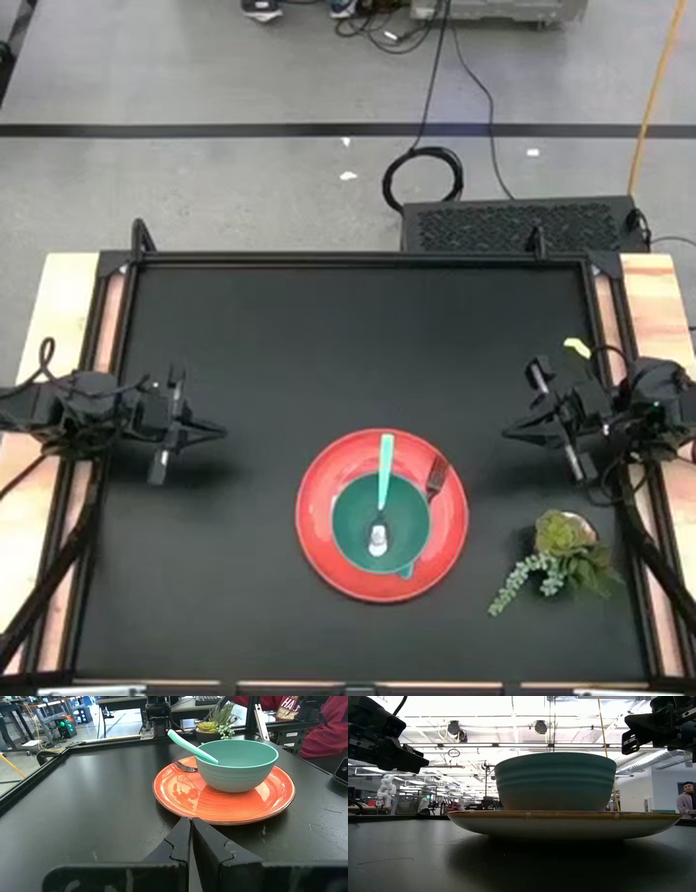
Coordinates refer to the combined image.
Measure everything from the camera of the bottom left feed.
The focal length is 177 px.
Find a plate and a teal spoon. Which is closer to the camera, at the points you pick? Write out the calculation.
Plate: at (185, 794), depth ≈ 34.9 cm
Teal spoon: at (190, 744), depth ≈ 31.7 cm
Depths: 31.7 < 34.9
Closer: teal spoon
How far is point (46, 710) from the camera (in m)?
4.128
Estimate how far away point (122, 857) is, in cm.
25.2
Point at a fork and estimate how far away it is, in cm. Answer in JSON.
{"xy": [189, 769], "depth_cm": 42.1}
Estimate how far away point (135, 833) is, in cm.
29.0
